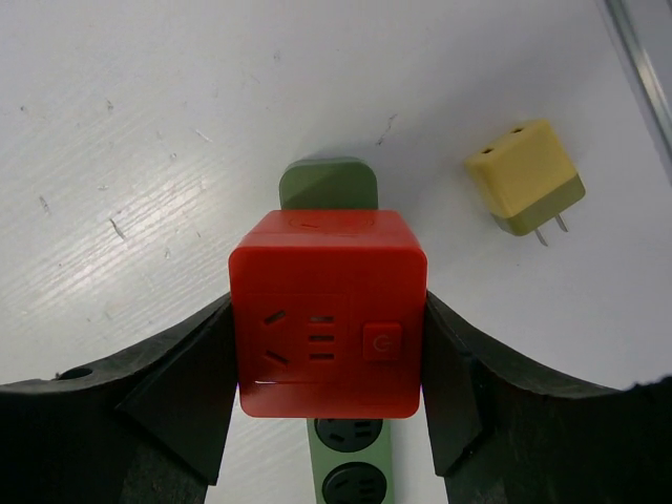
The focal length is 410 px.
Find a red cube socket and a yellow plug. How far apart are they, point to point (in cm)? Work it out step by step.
Red cube socket: at (330, 282), depth ≈ 11.7 cm
Yellow plug: at (526, 177), depth ≈ 19.1 cm
Difference in the image plane ≈ 9.9 cm
Depth difference = 19.1 - 11.7 = 7.4 cm
Straight-line distance = sqrt(difference in the image plane^2 + depth difference^2) = sqrt(9.9^2 + 7.4^2) = 12.4 cm
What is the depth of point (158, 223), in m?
0.204
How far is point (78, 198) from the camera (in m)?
0.197
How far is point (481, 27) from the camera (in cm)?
19.3
